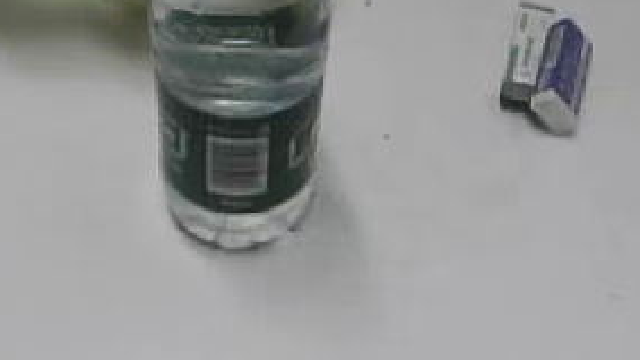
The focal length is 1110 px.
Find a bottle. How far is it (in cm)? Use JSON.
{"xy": [238, 28], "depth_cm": 33.1}
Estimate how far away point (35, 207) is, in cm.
43.0
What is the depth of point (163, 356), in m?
0.40
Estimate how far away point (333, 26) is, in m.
0.49
